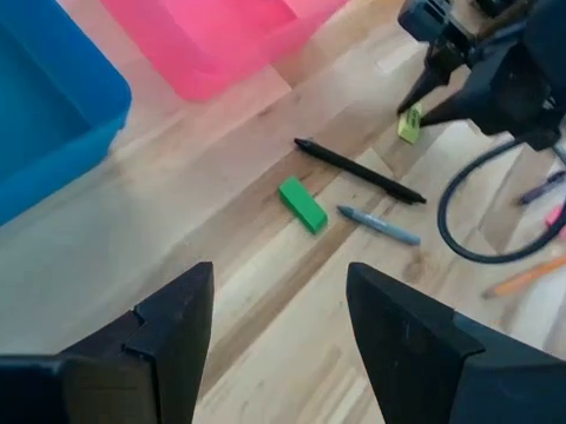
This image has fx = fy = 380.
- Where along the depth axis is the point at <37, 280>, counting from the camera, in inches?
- 8.7 in
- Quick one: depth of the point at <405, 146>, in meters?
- 0.399 m
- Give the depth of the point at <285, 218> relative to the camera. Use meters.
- 0.312 m
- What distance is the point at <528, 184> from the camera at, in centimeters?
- 47.3 cm
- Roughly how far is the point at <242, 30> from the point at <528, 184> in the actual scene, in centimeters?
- 37.5 cm
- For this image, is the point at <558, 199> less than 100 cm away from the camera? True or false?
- True
